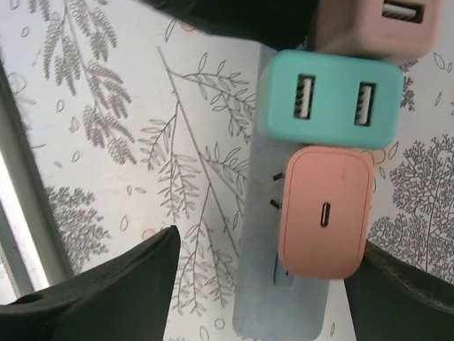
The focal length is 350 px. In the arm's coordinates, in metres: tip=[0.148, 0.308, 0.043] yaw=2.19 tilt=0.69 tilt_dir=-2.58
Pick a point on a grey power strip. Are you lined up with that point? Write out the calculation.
Grey power strip: pixel (259, 287)
Spot straight below the gripper: (258, 233)
Offset right in the image ~ 0.001 m
Offset up in the image ~ -0.025 m
Image right, in the arm's axes = (cos(yaw), sin(yaw)) = (cos(2.19), sin(2.19)) = (-0.580, 0.814)
Image up, in the arm's axes = (-sin(yaw), cos(yaw)) = (-0.814, -0.580)
Move = offset right * image right + offset up * image up = 0.001 * (-0.580, 0.814) + (-0.025) * (-0.814, -0.580) = (0.020, 0.015) m
Target = tip + move = (0.148, 0.308) + (0.020, 0.015) = (0.168, 0.323) m
Distance to move = sqrt(0.020**2 + 0.015**2) = 0.025 m
Lined up (within 0.02 m)? 0.025 >= 0.02, so no
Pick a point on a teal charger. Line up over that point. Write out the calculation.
Teal charger: pixel (333, 100)
Spot straight below the gripper: (258, 233)
Offset right in the image ~ 0.021 m
Offset up in the image ~ 0.054 m
Image right, in the arm's axes = (cos(yaw), sin(yaw)) = (cos(2.19), sin(2.19)) = (-0.580, 0.814)
Image up, in the arm's axes = (-sin(yaw), cos(yaw)) = (-0.814, -0.580)
Move = offset right * image right + offset up * image up = 0.021 * (-0.580, 0.814) + 0.054 * (-0.814, -0.580) = (-0.056, -0.014) m
Target = tip + move = (0.148, 0.308) + (-0.056, -0.014) = (0.092, 0.294) m
Distance to move = sqrt((-0.056)**2 + (-0.014)**2) = 0.058 m
Lined up to begin with (within 0.02 m)? 0.058 >= 0.02, so no
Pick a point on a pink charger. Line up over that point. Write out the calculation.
Pink charger: pixel (376, 16)
Spot straight below the gripper: (258, 233)
Offset right in the image ~ 0.031 m
Offset up in the image ~ 0.076 m
Image right, in the arm's axes = (cos(yaw), sin(yaw)) = (cos(2.19), sin(2.19)) = (-0.580, 0.814)
Image up, in the arm's axes = (-sin(yaw), cos(yaw)) = (-0.814, -0.580)
Move = offset right * image right + offset up * image up = 0.031 * (-0.580, 0.814) + 0.076 * (-0.814, -0.580) = (-0.080, -0.019) m
Target = tip + move = (0.148, 0.308) + (-0.080, -0.019) = (0.068, 0.289) m
Distance to move = sqrt((-0.080)**2 + (-0.019)**2) = 0.082 m
Lined up to begin with (within 0.02 m)? 0.082 >= 0.02, so no
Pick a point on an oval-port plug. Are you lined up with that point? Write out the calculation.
Oval-port plug: pixel (327, 213)
Spot straight below the gripper: (258, 233)
Offset right in the image ~ 0.021 m
Offset up in the image ~ 0.019 m
Image right, in the arm's axes = (cos(yaw), sin(yaw)) = (cos(2.19), sin(2.19)) = (-0.580, 0.814)
Image up, in the arm's axes = (-sin(yaw), cos(yaw)) = (-0.814, -0.580)
Move = offset right * image right + offset up * image up = 0.021 * (-0.580, 0.814) + 0.019 * (-0.814, -0.580) = (-0.028, 0.006) m
Target = tip + move = (0.148, 0.308) + (-0.028, 0.006) = (0.120, 0.314) m
Distance to move = sqrt((-0.028)**2 + 0.006**2) = 0.029 m
Lined up (within 0.02 m)? 0.029 >= 0.02, so no
